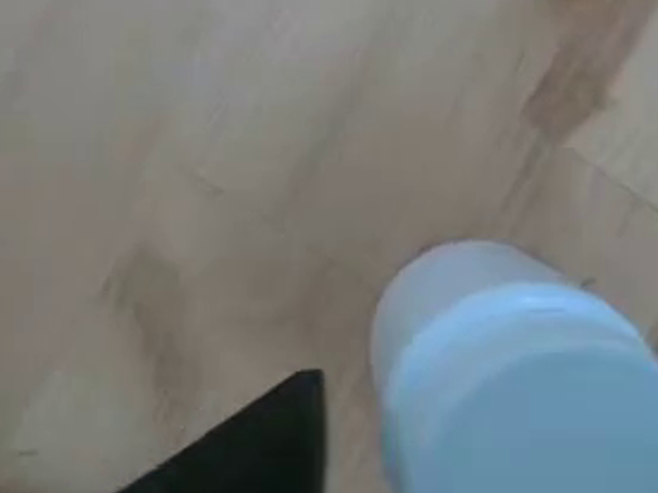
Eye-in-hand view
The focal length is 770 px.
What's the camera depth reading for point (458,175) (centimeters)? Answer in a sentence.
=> Point (458,175) sits about 14.4 cm away.
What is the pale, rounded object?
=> It looks like a white plastic container with a round lid, possibly a bottle or jar.
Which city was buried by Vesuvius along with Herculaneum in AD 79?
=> Pompeii was buried by the eruption of Vesuvius in AD 79.
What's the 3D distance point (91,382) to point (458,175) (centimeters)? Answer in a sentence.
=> It's about 8.0 cm.
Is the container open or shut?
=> It appears to be shut, with its lid on.
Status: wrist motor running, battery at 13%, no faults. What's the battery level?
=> The battery level is 13%.
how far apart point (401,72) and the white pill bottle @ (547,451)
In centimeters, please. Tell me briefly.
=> Close to 8.2 cm.
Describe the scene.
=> A blurry close-up shows a light wood-look surface with darker brown patches. A smooth, rounded whitish object is at the lower right, and a dark pointed shape, probably part of the gripper, comes in from the bottom edge.
